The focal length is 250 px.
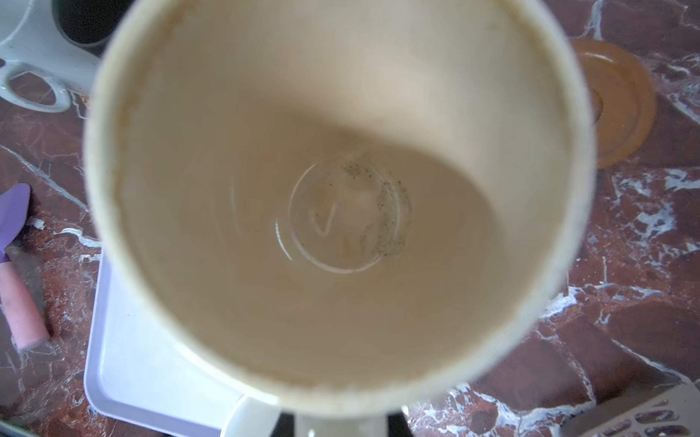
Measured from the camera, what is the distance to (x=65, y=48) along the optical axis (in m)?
0.238

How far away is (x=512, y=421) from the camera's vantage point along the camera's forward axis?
225mm

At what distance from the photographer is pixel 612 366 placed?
0.719ft

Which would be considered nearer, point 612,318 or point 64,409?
point 612,318

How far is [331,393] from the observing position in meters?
0.046

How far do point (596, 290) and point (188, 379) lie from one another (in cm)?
39.9

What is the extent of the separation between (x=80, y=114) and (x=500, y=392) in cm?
56.5

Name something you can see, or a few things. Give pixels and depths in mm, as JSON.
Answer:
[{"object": "white cup", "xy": [37, 46], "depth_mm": 224}]

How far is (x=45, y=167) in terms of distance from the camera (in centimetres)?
32.1

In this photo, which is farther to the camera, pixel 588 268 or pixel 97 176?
pixel 588 268

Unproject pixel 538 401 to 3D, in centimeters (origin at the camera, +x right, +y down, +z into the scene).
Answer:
(16.0, 14.6, 22.4)

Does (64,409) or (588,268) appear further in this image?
(64,409)

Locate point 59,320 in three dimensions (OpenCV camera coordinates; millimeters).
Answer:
(-364, 120, 298)

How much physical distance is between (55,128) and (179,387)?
36.0 centimetres

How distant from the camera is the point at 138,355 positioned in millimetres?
275

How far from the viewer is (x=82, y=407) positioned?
0.930 ft

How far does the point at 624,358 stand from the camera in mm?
219

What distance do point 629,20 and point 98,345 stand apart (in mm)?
617
